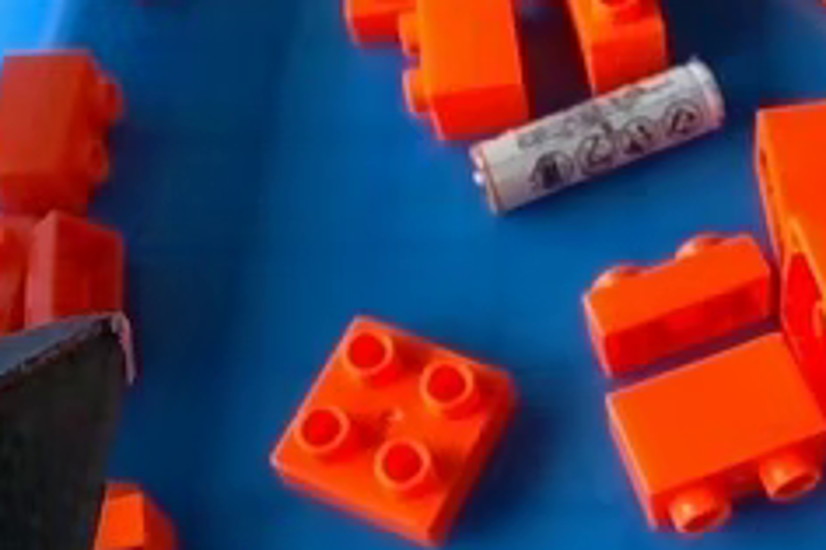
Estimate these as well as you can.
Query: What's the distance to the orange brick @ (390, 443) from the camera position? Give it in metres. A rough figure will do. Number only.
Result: 0.22
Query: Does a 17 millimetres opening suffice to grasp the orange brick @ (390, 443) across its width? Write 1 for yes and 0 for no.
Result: 0
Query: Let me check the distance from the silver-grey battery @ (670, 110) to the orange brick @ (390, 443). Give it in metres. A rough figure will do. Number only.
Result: 0.08
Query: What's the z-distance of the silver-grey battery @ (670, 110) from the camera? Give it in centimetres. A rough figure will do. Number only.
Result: 24
